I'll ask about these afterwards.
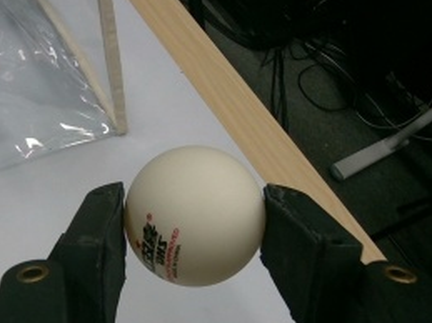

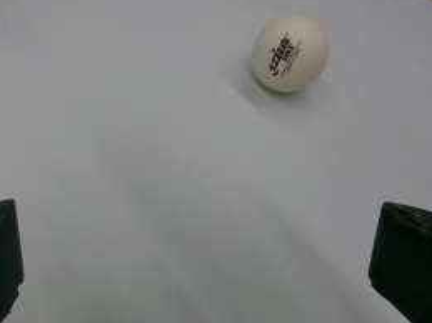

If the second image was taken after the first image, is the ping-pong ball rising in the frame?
Yes
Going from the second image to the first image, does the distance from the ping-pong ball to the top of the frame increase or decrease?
Increase
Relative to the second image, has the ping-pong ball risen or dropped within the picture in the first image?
Dropped
